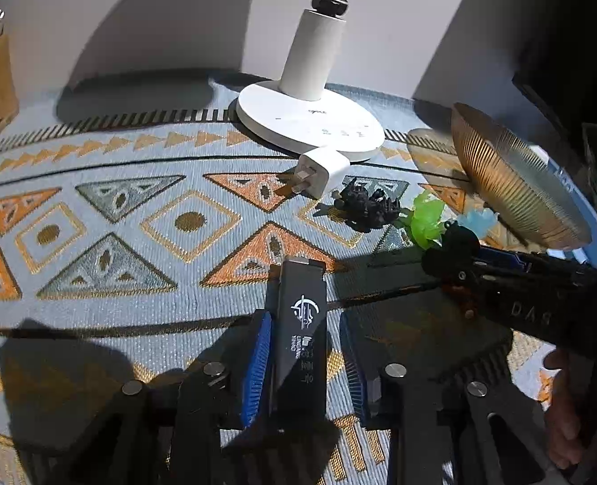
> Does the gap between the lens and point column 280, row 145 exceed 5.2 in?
yep
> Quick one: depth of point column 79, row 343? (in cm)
It's about 9.2 cm away.
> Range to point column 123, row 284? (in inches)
Maybe 4.6 in.
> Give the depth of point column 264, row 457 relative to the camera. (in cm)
About 8.7 cm from the camera.
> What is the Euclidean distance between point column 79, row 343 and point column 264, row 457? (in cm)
Roughly 9.8 cm in a straight line.
